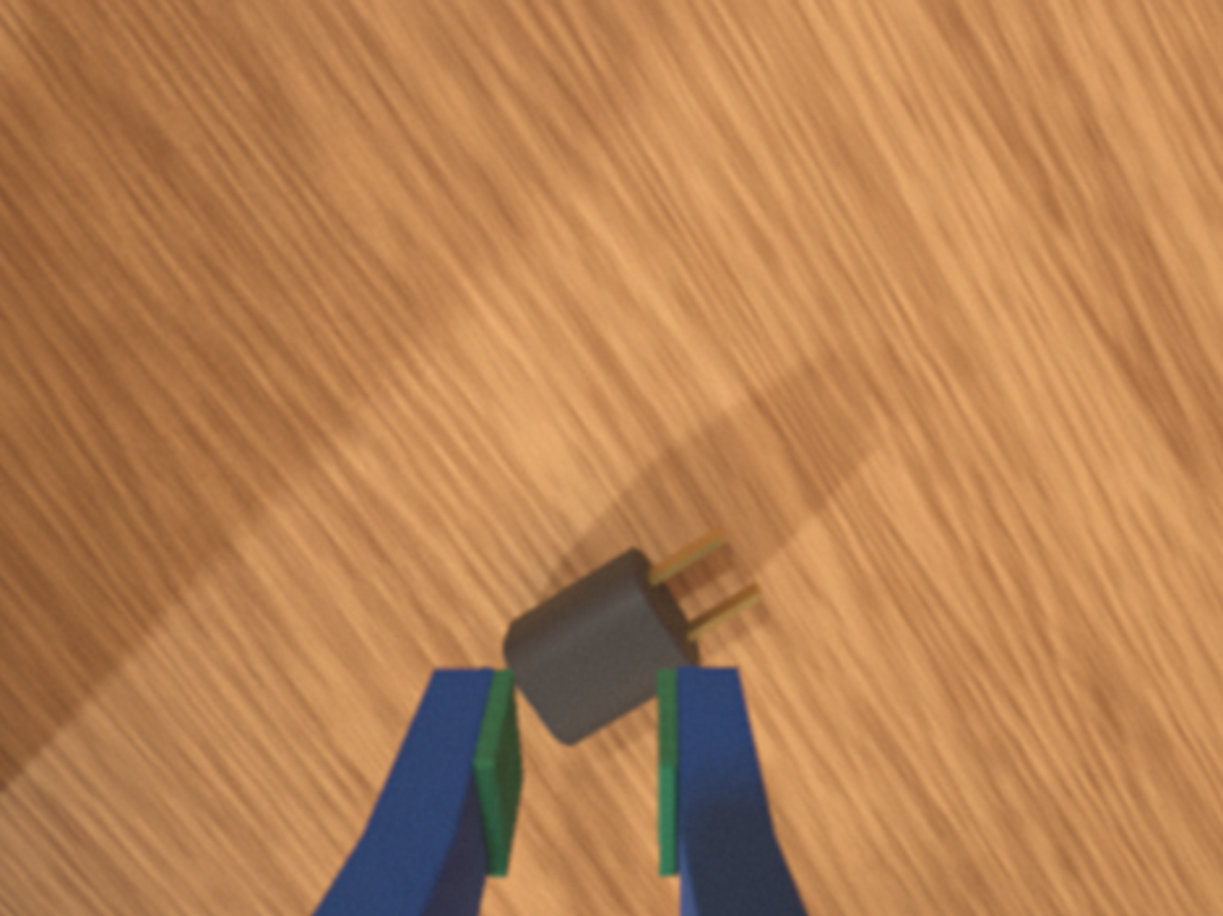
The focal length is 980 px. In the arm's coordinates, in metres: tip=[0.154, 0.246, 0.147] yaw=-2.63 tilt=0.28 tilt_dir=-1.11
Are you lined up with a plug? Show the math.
Plug: at (610, 641)
Going straight down, the gripper lands at: (605, 596)
Gap right in the image ≈ 0.001 m
Gap up in the image ≈ -0.008 m
Image right, in the arm's axes = (cos(yaw), sin(yaw)) = (cos(-2.63), sin(-2.63)) = (-0.872, -0.490)
Image up, in the arm's axes = (-sin(yaw), cos(yaw)) = (0.490, -0.872)
Move = gap right × image right + gap up × image up = 0.001 × (-0.872, -0.490) + (-0.008) × (0.490, -0.872) = (-0.005, 0.006) m
New position = tip + move = (0.154, 0.246) + (-0.005, 0.006) = (0.149, 0.252) m
Distance to move = √((-0.005)² + 0.006²) = 0.008 m
Lined up (within 0.02 m)? 0.008 < 0.02, so yes
